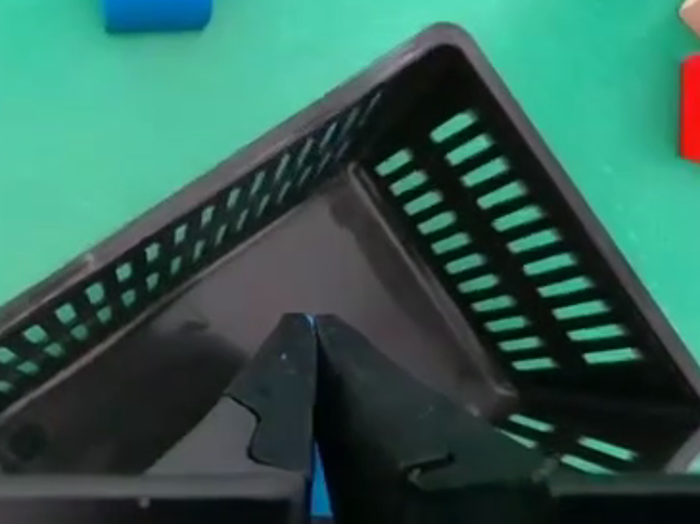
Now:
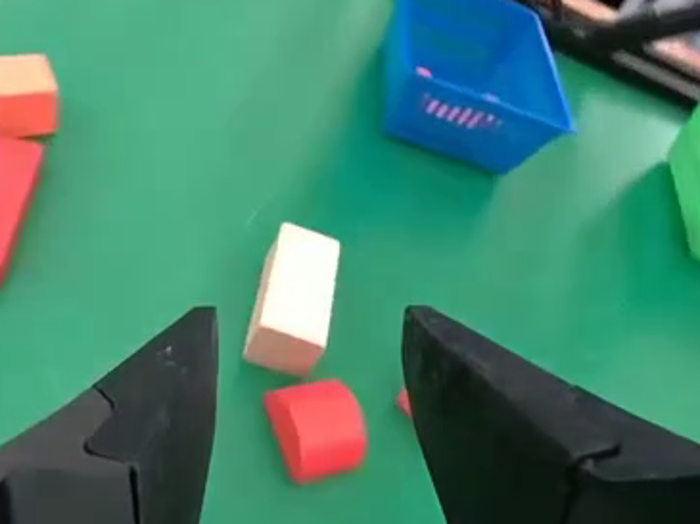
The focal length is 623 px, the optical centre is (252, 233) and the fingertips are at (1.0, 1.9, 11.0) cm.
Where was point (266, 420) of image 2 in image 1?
[677, 86]
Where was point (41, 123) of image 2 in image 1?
out of view
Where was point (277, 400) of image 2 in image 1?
out of view
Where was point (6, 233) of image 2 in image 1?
out of view
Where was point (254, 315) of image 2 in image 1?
out of view
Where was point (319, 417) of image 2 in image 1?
out of view
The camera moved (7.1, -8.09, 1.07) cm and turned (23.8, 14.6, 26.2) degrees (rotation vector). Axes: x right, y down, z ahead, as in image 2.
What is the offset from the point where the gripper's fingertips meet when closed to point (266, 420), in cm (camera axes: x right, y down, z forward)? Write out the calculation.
Same point in image 1: (677, 86)
Lens distortion: small
Corrected for the turn = (677, 86) rotated by (-23.8, -14.6, -26.2) degrees = (428, 230)
Shift in y = 230 − 420 = -190 px
Pixels from centre = 230 − 233 = -3 px
Depth = (focal length × move down − pixels from centre × move ahead) ÷ shift = (623 × (-8.09) − (-3) × 1.07) ÷ (-190) = (-5040.07 − (-3.21)) ÷ (-190) = -5036.86 ÷ (-190) = 26.5 cm
Right of the camera = (x − centre x) × depth ÷ focal length = (266 − 252) × 26.5 ÷ 623 = 0.6 cm
Down from the camera = (y − centre y) × depth ÷ focal length = (420 − 233) × 26.5 ÷ 623 = 8.0 cm
Offset = (right, down, depth) − fingertips = (0.6, 8.0, 26.5) − (1.0, 1.9, 11.0) = (-0.4, 6.1, 15.5) cm
Between the fingers? no
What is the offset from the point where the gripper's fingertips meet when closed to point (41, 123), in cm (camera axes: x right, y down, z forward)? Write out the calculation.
Same point in image 1: out of view, so can't triangulate
Depth by eye ≈ 31.5 cm
Right of the camera = (x − centre x) × depth ÷ focal length = (41 − 252) × 31.5 ÷ 623 = -10.7 cm
Down from the camera = (y − centre y) × depth ÷ focal length = (123 − 233) × 31.5 ÷ 623 = -5.6 cm
Offset = (right, down, depth) − fingertips = (-10.7, -5.6, 31.5) − (1.0, 1.9, 11.0) = (-11.7, -7.5, 20.5) cm
Between the fingers? no
